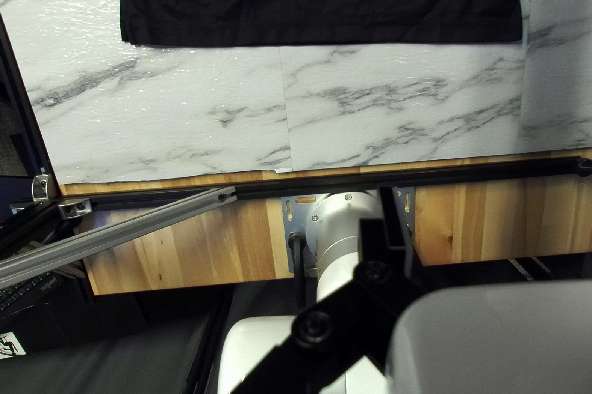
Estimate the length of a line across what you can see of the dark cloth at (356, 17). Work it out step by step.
True size ≈ 47.1 cm
Edges: (120, 17), (521, 17)
Size in pixels = 521 - 120 = 401 px
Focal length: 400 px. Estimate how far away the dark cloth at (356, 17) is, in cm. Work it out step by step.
Depth = focal length * true size / size in pixels = 400 * 47.1 / 401 = 47.0 cm
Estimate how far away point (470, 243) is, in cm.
59.6
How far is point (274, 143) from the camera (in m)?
0.520
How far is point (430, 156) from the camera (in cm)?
54.0
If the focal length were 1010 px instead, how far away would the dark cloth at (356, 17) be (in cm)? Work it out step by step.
Depth = focal length * true size / size in pixels = 1010 * 47.1 / 401 = 118.6 cm
